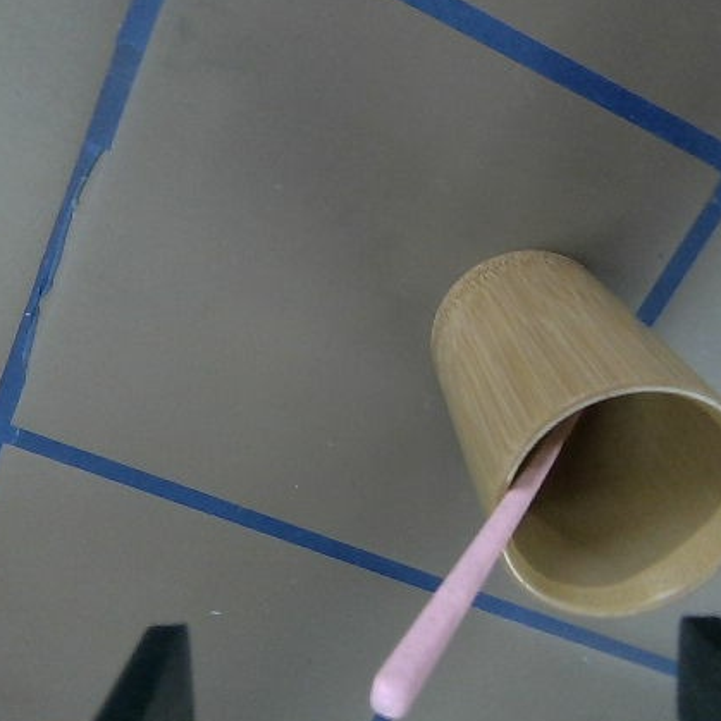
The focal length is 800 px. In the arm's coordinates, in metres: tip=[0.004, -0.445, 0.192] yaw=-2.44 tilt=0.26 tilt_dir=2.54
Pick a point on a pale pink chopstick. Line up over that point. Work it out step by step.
Pale pink chopstick: at (403, 675)
Going straight down, the gripper lands at: (428, 635)
Error right in the image ≈ -0.007 m
Error up in the image ≈ 0.002 m
Image right, in the arm's axes = (cos(yaw), sin(yaw)) = (cos(-2.44), sin(-2.44)) = (-0.764, -0.645)
Image up, in the arm's axes = (-sin(yaw), cos(yaw)) = (0.645, -0.764)
Move = error right × image right + error up × image up = -0.007 × (-0.764, -0.645) + 0.002 × (0.645, -0.764) = (0.007, 0.003) m
Goal = tip + move = (0.004, -0.445) + (0.007, 0.003) = (0.011, -0.442) m
Distance to move = √(0.007² + 0.003²) = 0.008 m
Lined up to begin with (within 0.02 m)? 0.008 < 0.02, so yes
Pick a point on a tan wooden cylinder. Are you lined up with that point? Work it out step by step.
Tan wooden cylinder: at (644, 510)
Going straight down, the gripper lands at: (428, 635)
Error right in the image ≈ 0.089 m
Error up in the image ≈ -0.041 m (measured parallel to the ground, though from here the point appears above the landing spot)
Image right, in the arm's axes = (cos(yaw), sin(yaw)) = (cos(-2.44), sin(-2.44)) = (-0.764, -0.645)
Image up, in the arm's axes = (-sin(yaw), cos(yaw)) = (0.645, -0.764)
Move = error right × image right + error up × image up = 0.089 × (-0.764, -0.645) + (-0.041) × (0.645, -0.764) = (-0.094, -0.026) m
Goal = tip + move = (0.004, -0.445) + (-0.094, -0.026) = (-0.090, -0.471) m
Distance to move = √((-0.094)² + (-0.026)²) = 0.098 m
Lined up (within 0.02 m)? 0.098 ≥ 0.02, so no
